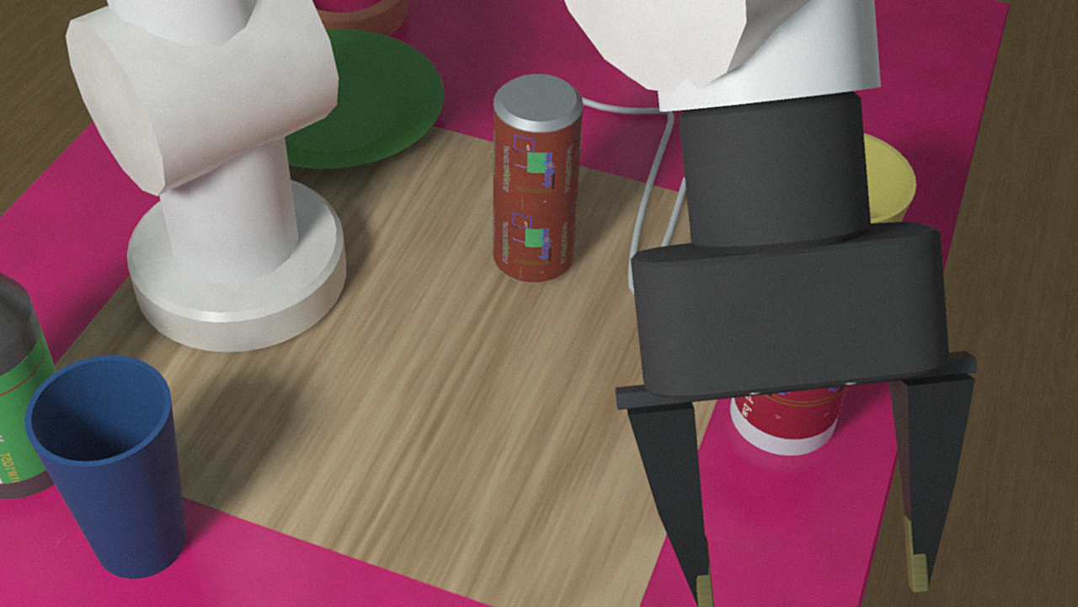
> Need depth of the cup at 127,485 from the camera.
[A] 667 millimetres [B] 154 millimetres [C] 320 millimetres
A
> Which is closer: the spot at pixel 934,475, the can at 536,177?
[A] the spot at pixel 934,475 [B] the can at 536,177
A
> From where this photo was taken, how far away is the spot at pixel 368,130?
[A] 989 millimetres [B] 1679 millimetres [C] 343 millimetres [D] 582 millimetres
A
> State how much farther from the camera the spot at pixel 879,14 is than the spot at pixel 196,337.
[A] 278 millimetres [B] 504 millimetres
A
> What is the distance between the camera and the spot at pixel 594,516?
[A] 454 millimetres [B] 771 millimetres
B
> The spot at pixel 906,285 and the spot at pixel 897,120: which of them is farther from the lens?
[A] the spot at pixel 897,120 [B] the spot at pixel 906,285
A
